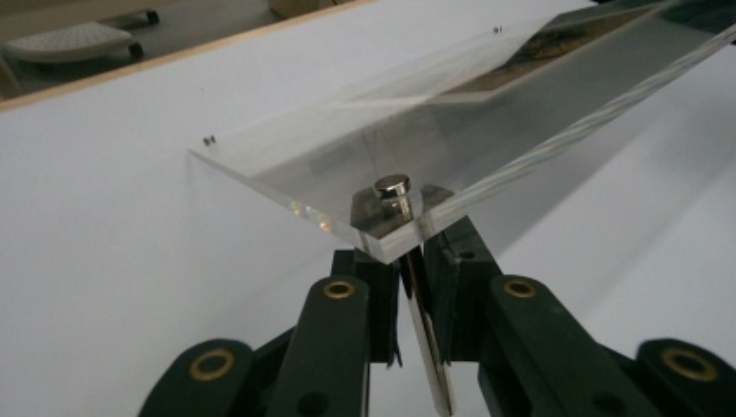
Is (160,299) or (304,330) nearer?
(304,330)

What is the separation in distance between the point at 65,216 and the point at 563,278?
292 mm

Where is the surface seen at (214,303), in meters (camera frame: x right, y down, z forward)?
(-0.078, 0.048, 0.191)

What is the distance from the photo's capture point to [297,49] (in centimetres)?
37.0

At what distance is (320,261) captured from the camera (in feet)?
0.681

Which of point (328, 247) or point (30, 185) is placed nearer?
point (328, 247)

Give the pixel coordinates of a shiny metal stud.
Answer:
(393,186)

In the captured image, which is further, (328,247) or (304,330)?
(328,247)

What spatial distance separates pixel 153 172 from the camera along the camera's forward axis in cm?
25.3

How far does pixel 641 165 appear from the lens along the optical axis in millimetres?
261

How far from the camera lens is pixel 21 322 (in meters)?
0.183

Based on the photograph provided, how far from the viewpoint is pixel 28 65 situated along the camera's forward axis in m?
1.472

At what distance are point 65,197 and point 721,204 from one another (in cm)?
41.7

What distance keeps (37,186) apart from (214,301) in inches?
6.26

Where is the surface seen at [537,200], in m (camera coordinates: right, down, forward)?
(0.107, -0.005, 0.239)

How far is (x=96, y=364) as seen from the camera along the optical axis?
0.558ft

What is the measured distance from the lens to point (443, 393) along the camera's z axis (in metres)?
0.090

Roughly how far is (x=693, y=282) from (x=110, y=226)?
32.9 centimetres
